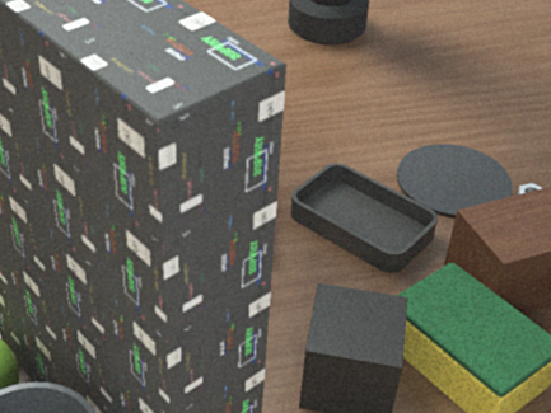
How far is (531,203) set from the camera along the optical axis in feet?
2.02

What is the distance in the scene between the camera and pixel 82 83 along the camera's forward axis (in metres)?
0.32

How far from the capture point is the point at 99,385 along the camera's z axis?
0.45m

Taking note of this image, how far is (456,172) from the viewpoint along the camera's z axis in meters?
0.72

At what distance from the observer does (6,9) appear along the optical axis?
339 mm

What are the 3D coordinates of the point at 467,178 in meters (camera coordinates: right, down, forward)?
(0.151, -0.022, 0.719)

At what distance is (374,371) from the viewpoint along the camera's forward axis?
513 millimetres

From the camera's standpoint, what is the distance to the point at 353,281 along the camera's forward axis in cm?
63.1

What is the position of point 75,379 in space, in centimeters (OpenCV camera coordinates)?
(-10.8, 9.3, 47.6)

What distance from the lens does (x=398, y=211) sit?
685mm

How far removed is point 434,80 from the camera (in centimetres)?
83.2
